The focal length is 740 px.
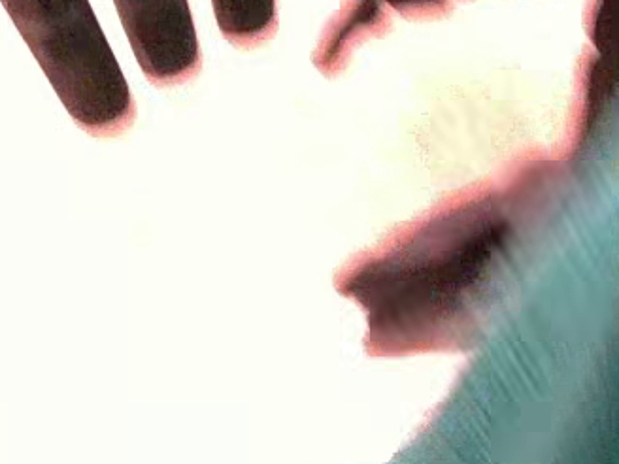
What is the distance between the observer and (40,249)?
705 millimetres

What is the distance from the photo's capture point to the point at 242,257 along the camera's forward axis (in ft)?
2.387

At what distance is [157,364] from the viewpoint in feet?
2.462

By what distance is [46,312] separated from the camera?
699 millimetres

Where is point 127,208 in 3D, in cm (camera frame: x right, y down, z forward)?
(-17.9, -2.3, 75.3)

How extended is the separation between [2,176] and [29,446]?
0.242m

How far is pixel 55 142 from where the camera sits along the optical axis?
2.404ft

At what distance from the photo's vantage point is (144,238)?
0.751 metres

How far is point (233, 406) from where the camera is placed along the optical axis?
0.744 metres

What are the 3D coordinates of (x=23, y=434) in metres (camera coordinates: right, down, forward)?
(-0.250, 0.179, 0.666)

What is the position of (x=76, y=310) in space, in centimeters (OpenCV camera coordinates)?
(-21.9, 7.5, 71.9)

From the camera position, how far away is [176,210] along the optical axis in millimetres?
735

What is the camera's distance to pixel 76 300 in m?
0.721
